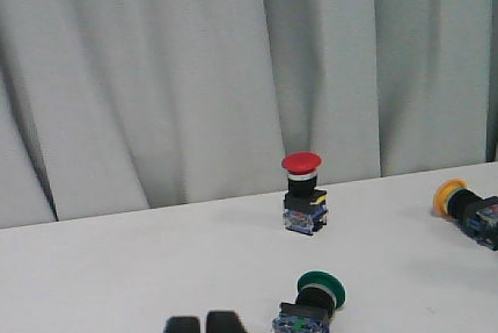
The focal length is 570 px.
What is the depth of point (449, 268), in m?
0.49
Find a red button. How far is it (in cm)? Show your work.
Location: (300, 163)
Edges: (282, 163), (320, 163)
Span in pixels = 320 - 282 = 38 px
True span ≈ 3.7 cm
Distance = focal length · true span / span in pixels = 570 · 3.7 / 38 = 55.5 cm
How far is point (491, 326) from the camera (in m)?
0.42
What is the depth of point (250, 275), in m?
0.53
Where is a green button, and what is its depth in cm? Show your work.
Location: (315, 276)
Edges: (302, 276), (344, 296)
Span in pixels = √((344 - 302)² + (296 - 276)²) = 47 px
True span ≈ 3.6 cm
Distance = focal length · true span / span in pixels = 570 · 3.6 / 47 = 43.7 cm
